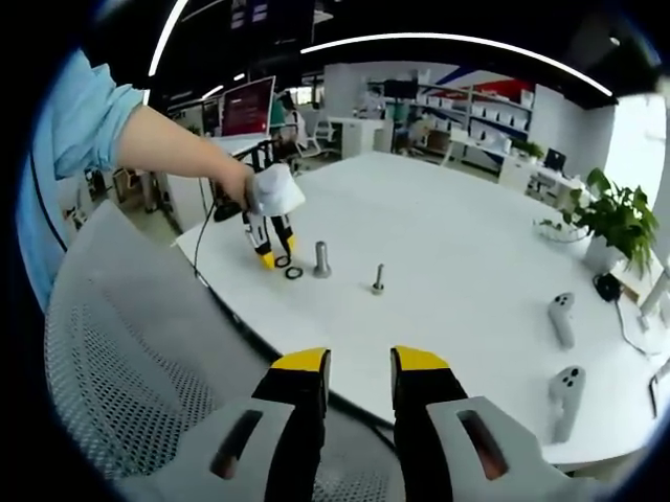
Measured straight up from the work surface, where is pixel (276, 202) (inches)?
It's 6.3 inches up.
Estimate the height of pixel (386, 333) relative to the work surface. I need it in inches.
Its height is 0.0 inches.
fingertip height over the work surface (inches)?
I'd estimate 6.5 inches.
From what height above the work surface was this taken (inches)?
It's 11.3 inches up.
